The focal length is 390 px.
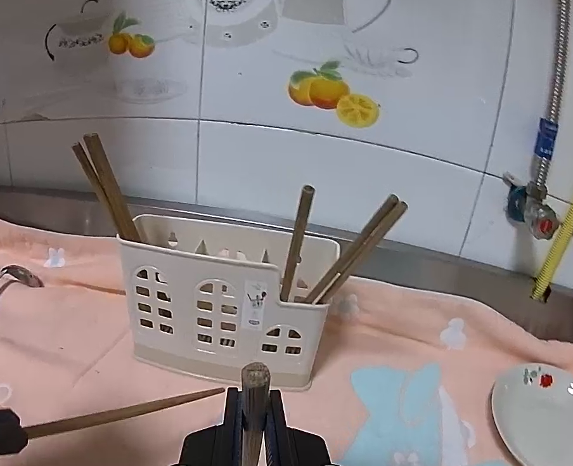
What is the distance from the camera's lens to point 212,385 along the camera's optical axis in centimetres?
36.0

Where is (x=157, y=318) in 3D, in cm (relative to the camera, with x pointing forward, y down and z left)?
(34.8, 7.9, 12.2)

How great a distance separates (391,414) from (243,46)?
0.416 metres

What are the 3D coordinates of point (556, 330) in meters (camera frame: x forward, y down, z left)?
(0.421, 0.110, -0.366)

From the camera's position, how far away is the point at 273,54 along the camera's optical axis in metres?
0.394

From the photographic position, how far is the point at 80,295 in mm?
453

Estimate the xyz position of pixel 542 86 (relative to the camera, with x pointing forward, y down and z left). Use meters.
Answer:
(0.347, -0.177, -0.285)

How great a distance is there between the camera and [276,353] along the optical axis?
0.350 meters

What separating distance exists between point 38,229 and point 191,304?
1.120 ft

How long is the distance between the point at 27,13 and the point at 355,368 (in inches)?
25.04

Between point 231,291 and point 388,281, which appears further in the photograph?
point 388,281

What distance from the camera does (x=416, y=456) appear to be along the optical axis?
307 mm

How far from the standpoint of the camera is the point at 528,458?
11.50 inches

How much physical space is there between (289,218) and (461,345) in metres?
0.266

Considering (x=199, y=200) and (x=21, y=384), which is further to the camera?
(x=199, y=200)

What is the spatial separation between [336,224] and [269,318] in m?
0.171

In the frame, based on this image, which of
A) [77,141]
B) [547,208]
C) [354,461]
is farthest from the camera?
[77,141]

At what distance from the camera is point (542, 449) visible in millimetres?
305

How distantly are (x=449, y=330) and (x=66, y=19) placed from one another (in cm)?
62.8

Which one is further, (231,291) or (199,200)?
(199,200)

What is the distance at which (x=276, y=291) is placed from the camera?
319 millimetres

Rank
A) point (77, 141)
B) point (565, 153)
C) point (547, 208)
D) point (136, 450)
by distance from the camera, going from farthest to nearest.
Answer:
point (77, 141) → point (565, 153) → point (547, 208) → point (136, 450)

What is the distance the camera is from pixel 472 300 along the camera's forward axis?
429mm
